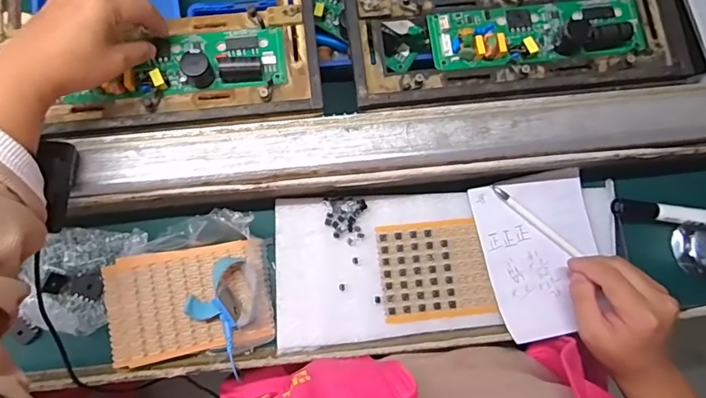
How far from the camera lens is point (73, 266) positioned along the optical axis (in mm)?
429

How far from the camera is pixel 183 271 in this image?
42.1cm

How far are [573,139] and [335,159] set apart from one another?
0.676 ft

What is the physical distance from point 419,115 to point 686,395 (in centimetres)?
31.1

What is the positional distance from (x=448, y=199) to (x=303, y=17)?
0.701 ft

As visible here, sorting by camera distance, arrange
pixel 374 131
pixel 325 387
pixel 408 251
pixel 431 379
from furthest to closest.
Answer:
pixel 408 251 → pixel 374 131 → pixel 431 379 → pixel 325 387

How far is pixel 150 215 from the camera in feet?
1.367

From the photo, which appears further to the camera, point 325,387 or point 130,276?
point 130,276

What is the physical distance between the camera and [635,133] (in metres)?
0.422

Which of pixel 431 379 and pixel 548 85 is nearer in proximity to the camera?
pixel 431 379

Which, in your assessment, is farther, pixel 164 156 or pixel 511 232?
pixel 511 232

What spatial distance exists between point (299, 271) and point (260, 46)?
0.678 ft

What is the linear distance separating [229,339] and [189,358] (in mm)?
53

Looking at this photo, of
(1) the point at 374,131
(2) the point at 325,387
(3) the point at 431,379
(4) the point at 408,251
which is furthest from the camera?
(4) the point at 408,251

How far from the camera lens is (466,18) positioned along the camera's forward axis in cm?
43.7

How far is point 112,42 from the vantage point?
0.346 metres

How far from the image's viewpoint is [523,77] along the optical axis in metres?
0.428

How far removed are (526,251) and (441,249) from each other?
80 mm

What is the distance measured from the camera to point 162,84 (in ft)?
1.314

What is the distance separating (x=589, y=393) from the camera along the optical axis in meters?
0.311

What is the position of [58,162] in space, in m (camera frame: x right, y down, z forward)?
(-0.218, -0.027, 0.341)

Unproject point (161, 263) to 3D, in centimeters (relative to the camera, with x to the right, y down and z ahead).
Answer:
(-17.2, 5.8, 41.9)

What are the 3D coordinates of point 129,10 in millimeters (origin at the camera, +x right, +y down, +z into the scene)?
(-171, -144, 349)
